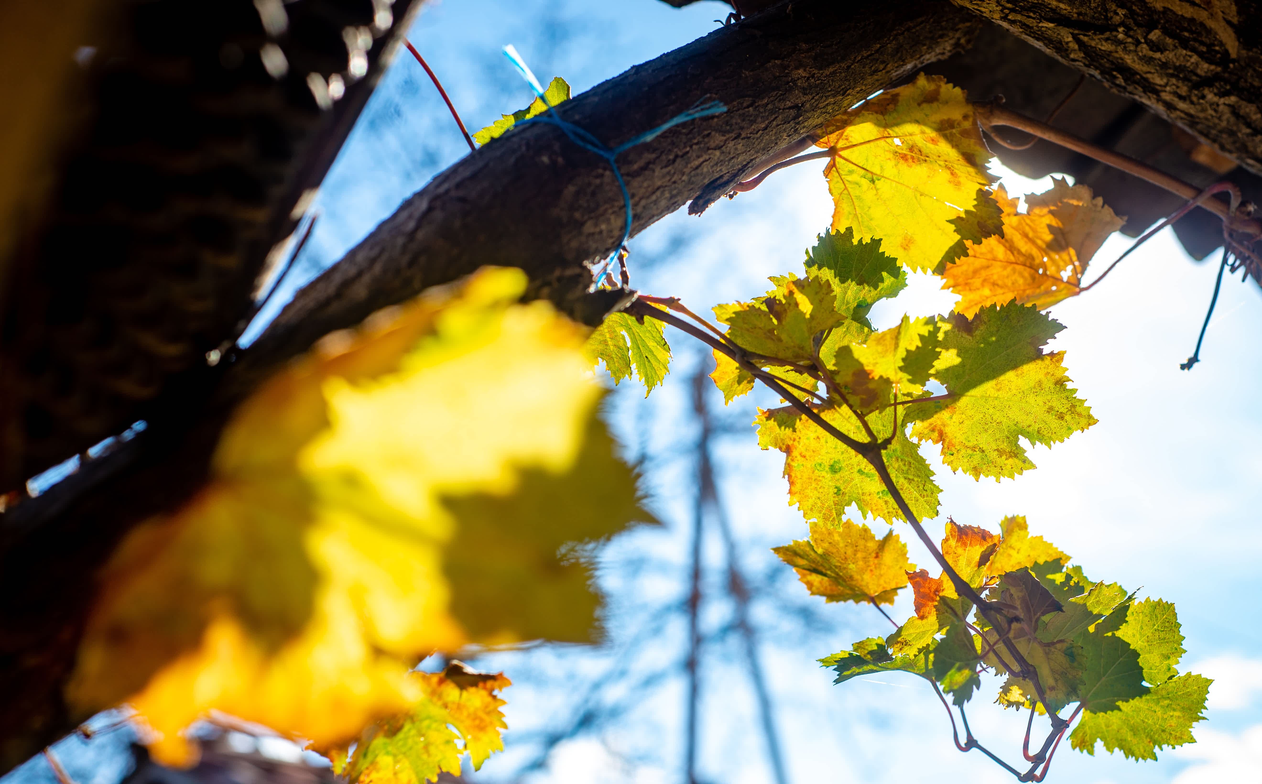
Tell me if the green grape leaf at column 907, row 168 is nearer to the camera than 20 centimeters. no
